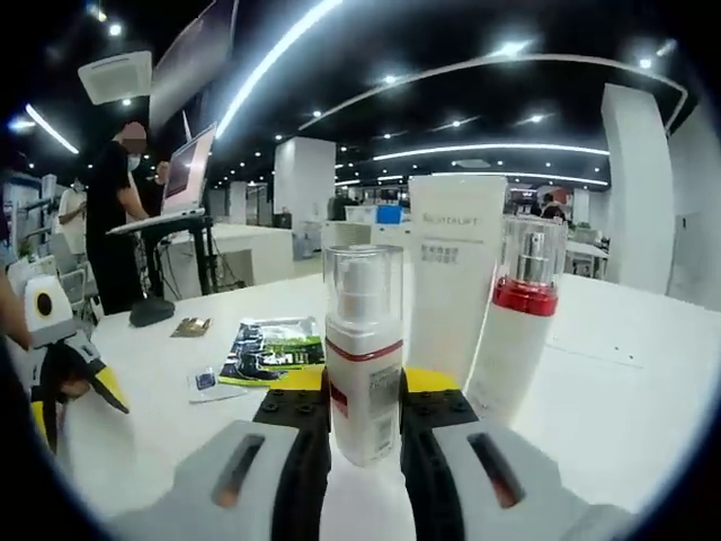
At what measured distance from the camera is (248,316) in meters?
0.351

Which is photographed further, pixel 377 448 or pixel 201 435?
pixel 201 435

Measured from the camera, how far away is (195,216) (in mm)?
472

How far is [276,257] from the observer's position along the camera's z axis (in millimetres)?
1951

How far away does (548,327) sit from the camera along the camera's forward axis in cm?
9.2

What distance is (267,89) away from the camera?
2602mm

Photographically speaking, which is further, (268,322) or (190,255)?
(190,255)

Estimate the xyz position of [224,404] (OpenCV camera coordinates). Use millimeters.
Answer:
(-129, 129, 163)

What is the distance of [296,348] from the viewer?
0.268m

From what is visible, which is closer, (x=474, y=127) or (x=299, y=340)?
(x=299, y=340)

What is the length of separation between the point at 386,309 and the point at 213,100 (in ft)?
13.411

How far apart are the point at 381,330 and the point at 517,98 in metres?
3.937

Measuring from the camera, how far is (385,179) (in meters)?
5.394

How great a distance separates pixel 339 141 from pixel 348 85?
2.145m

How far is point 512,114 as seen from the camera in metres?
2.751

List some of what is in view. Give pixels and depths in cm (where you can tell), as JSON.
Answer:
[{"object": "desk", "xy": [631, 383]}, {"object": "white tube", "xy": [455, 282], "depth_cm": 12.8}, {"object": "upright pump bottle", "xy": [363, 352], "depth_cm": 8.4}]

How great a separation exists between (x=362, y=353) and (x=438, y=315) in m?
0.071

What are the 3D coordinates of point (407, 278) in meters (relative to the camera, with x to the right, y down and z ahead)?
(0.106, 0.038, 0.596)
